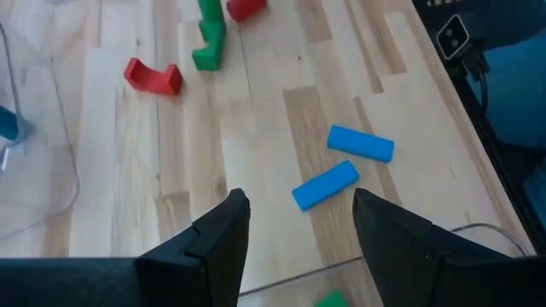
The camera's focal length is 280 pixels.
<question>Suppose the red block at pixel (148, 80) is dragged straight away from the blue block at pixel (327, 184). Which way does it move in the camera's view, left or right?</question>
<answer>left</answer>
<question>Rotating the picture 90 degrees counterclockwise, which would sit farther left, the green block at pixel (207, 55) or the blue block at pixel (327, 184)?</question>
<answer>the green block</answer>
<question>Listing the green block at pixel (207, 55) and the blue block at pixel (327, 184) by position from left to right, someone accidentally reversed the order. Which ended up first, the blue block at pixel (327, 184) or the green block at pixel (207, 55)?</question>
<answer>the blue block</answer>
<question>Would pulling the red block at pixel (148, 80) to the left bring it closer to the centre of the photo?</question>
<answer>no</answer>
